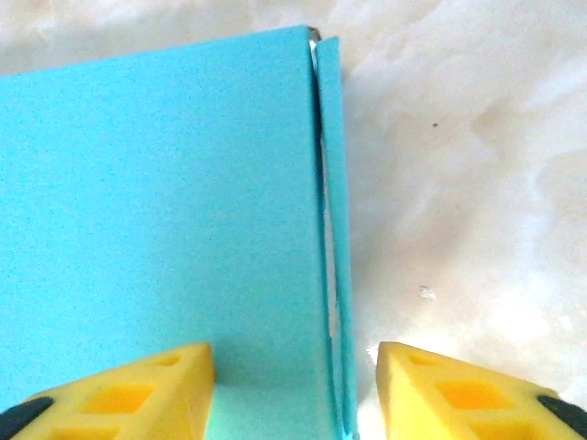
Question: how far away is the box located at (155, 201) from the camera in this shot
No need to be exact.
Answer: From the lens, the box located at (155, 201) is about 4 inches away.

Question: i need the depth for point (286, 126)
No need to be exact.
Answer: Point (286, 126) lies at roughly 3 inches from the camera.

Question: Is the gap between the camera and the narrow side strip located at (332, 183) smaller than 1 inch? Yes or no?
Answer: No.

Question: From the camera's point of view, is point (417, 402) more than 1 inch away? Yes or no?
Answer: Yes.

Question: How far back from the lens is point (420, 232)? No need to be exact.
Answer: The estimated depth of point (420, 232) from the camera is 5 inches.

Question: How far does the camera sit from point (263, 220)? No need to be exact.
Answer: Point (263, 220) appears at a camera distance of 3 inches.

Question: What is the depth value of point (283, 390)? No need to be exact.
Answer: From the viewpoint of this photo, point (283, 390) is 3 inches away.

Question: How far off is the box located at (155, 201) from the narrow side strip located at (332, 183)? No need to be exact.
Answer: From the narrow side strip located at (332, 183) to the box located at (155, 201) it is 2 inches.

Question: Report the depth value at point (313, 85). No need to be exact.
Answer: The photo places point (313, 85) at a depth of 3 inches.

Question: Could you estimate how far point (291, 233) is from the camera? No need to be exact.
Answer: The estimated depth of point (291, 233) from the camera is 3 inches.

